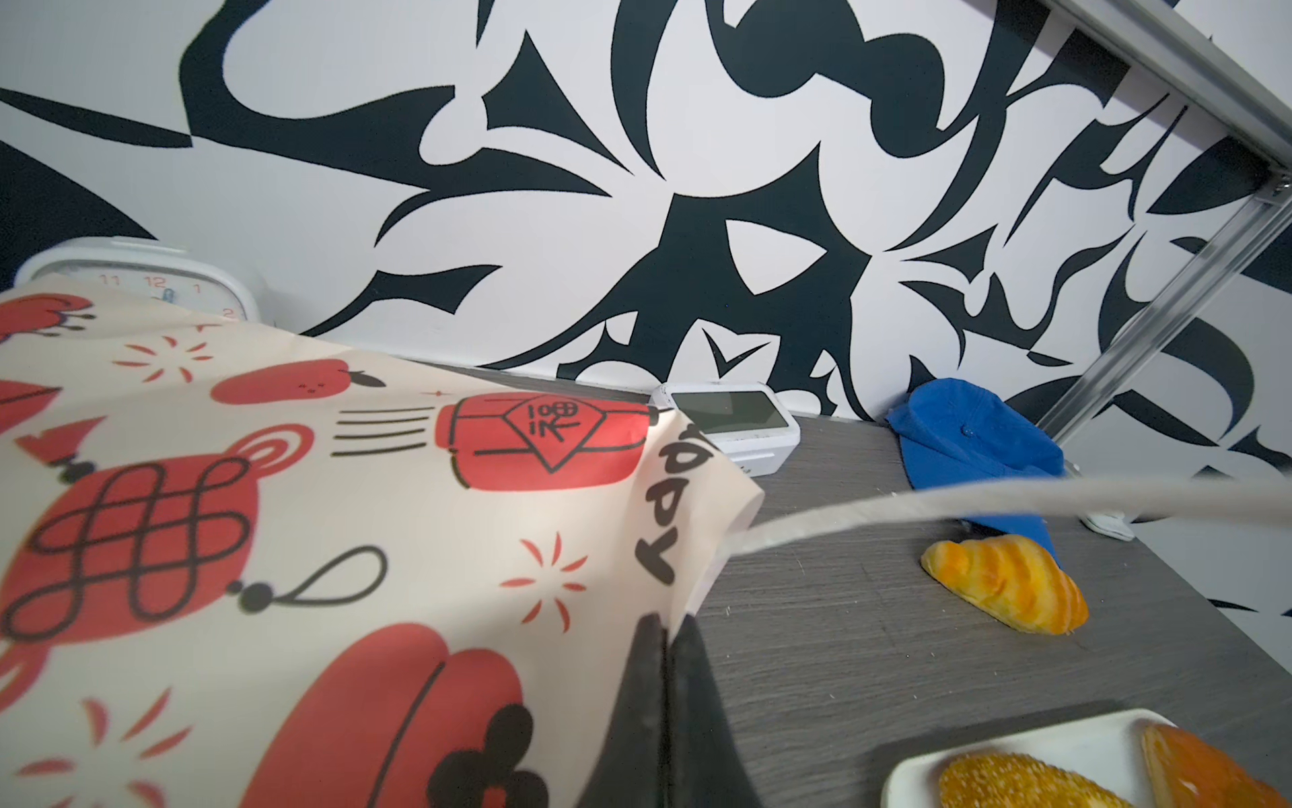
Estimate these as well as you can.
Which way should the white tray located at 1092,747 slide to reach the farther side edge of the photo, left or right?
Left
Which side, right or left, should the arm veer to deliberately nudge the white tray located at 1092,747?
Right
